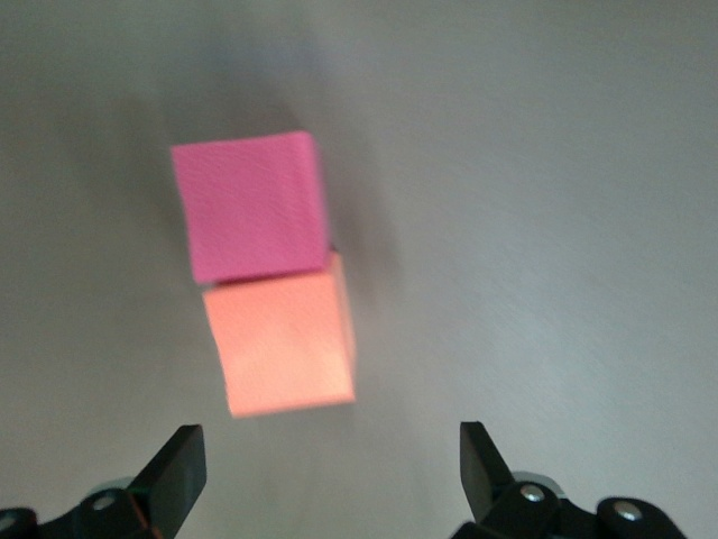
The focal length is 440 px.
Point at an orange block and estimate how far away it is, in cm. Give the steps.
Position in the image: (286, 343)
Opposite edges: (272, 280), (294, 409)
Size in the image = √((294 - 272)² + (409 - 280)²) = 131 px
Real size ≈ 6.1 cm
Depth = focal length × real size / size in the image = 440 × 6.1 / 131 = 20.5 cm
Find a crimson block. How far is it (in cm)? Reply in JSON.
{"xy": [252, 208], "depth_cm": 19.1}
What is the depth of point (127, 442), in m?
0.285
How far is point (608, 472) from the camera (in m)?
0.265
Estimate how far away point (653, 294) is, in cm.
24.3
